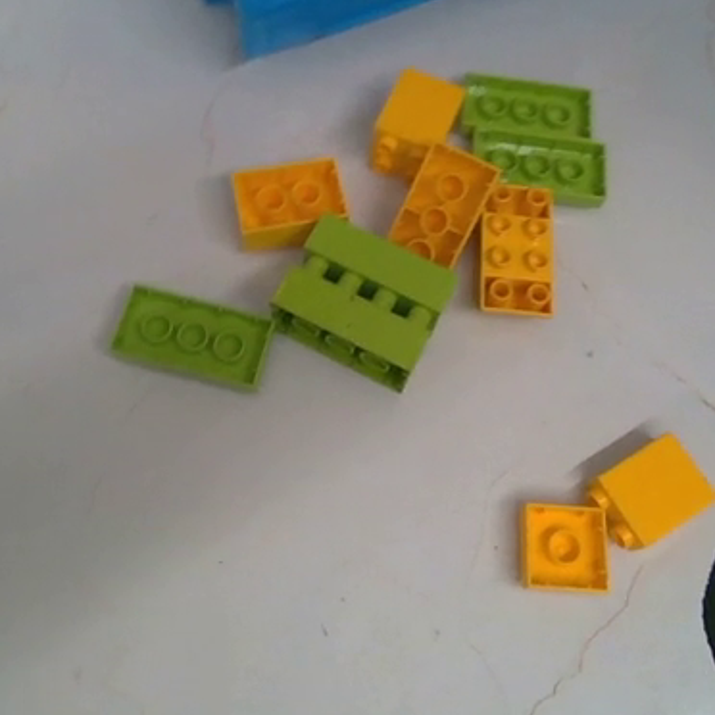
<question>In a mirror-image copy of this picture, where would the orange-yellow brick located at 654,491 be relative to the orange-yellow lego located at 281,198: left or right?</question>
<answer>Left.</answer>
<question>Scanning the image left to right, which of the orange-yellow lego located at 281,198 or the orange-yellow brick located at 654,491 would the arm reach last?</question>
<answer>The orange-yellow brick.</answer>
